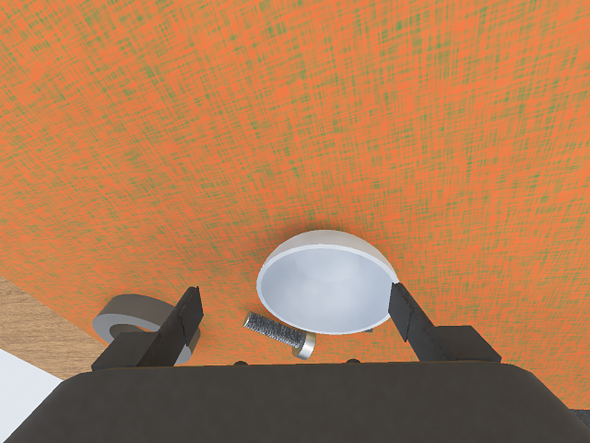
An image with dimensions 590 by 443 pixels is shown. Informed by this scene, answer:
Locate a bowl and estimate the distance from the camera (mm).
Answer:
(327, 282), 193 mm

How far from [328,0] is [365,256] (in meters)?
0.12

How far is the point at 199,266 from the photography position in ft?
0.69

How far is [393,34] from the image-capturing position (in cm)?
9.9

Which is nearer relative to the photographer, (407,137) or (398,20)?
(398,20)

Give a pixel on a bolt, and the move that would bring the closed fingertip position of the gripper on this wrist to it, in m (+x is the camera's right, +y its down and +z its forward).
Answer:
[283, 333], offset (-0.011, 0.065, 0.097)

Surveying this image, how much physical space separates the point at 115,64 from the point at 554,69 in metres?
0.20

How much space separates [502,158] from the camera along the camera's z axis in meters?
0.12

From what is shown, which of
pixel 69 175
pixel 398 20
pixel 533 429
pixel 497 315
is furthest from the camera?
pixel 497 315

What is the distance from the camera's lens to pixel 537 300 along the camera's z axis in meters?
0.18

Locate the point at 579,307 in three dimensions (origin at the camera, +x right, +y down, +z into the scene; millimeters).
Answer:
(218, 66, 178)

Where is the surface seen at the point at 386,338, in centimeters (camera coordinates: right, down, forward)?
(9.4, 12.0, 23.9)

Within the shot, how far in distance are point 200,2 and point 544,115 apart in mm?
164

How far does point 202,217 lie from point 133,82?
0.09m

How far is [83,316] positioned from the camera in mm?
302

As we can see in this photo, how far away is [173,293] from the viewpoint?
0.24 m

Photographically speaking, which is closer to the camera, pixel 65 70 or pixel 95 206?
pixel 65 70

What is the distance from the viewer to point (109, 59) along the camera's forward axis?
11.9cm

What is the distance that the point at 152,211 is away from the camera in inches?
6.99
